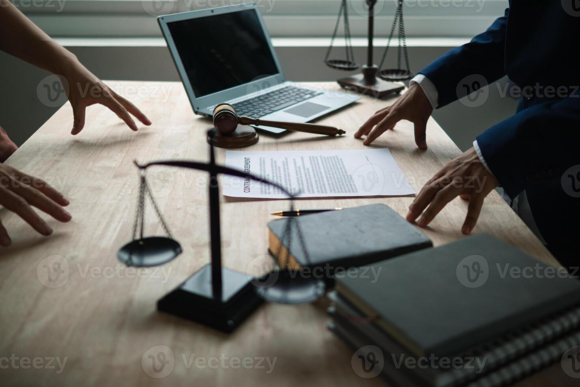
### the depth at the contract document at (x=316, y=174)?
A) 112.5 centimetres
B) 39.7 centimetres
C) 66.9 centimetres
A) 112.5 centimetres

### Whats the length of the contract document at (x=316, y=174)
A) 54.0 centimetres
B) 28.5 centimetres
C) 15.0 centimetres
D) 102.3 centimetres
B) 28.5 centimetres

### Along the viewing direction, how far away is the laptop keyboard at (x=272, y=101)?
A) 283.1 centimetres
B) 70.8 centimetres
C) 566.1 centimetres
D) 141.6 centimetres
D) 141.6 centimetres

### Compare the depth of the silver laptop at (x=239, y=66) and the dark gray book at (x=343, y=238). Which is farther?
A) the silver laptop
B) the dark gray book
A) the silver laptop

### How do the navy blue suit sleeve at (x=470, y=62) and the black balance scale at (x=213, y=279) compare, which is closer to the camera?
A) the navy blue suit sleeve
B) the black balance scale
B) the black balance scale

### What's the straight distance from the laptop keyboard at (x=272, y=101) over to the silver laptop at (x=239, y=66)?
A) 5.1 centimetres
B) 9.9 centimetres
B) 9.9 centimetres

